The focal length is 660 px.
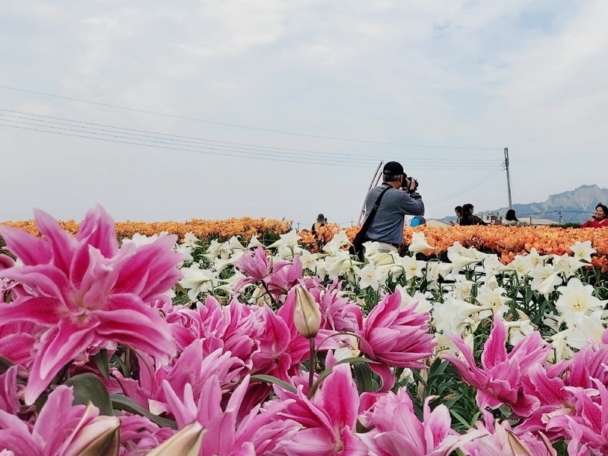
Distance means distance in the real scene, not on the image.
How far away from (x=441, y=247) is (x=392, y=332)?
657 centimetres

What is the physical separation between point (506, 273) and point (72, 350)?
3066 millimetres

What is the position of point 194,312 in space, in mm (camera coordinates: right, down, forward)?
(-185, 143, 1131)

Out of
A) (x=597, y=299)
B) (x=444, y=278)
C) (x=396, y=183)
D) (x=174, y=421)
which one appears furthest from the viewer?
(x=396, y=183)

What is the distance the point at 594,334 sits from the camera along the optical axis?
4.54 ft

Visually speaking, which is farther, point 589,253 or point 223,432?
point 589,253

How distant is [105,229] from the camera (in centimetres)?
65

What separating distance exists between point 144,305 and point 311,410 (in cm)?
21

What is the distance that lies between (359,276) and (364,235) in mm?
3281

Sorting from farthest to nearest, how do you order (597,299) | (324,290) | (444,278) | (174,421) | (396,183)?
(396,183) → (444,278) → (597,299) → (324,290) → (174,421)

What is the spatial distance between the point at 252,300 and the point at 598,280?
3.07 m

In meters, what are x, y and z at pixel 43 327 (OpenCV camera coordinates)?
(-0.25, 0.10, 0.66)

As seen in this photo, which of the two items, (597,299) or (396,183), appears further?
(396,183)

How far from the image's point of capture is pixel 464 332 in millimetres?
2142

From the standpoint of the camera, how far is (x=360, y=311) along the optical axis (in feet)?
3.68

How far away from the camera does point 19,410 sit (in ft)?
2.12

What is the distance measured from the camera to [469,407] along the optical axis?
2263mm

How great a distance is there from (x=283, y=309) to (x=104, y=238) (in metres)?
0.39

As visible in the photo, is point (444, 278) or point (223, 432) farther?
point (444, 278)

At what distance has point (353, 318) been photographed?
1107mm

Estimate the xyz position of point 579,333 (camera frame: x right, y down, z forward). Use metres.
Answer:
(0.62, 0.24, 1.44)

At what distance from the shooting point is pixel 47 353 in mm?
589

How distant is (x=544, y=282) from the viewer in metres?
2.73
